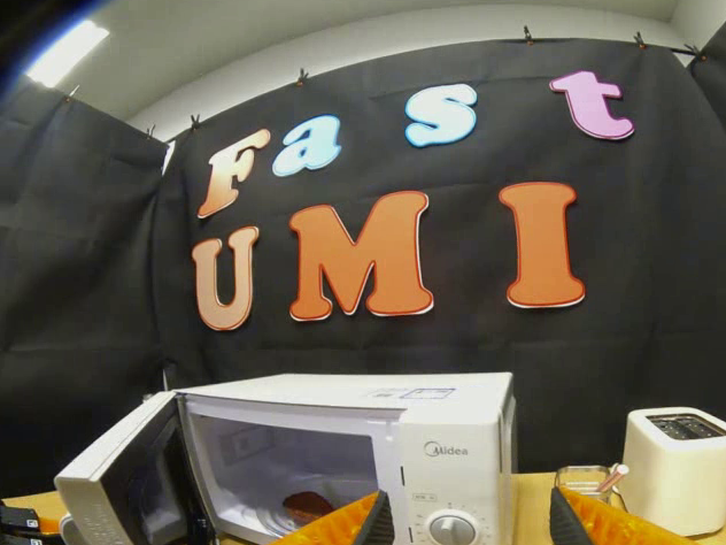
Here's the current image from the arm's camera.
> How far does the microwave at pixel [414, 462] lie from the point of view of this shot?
240 millimetres, roughly.
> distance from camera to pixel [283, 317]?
Looks like 872 millimetres.
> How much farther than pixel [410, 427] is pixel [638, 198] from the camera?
Pixel [638, 198] is 342 millimetres farther back.
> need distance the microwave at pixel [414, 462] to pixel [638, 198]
About 717 millimetres apart.
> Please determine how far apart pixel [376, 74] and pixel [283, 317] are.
Just about 808 millimetres.
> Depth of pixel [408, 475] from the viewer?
240 millimetres, roughly.
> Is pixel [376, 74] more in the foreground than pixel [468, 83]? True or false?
False.
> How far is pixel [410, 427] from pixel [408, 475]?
It comes to 46 millimetres.
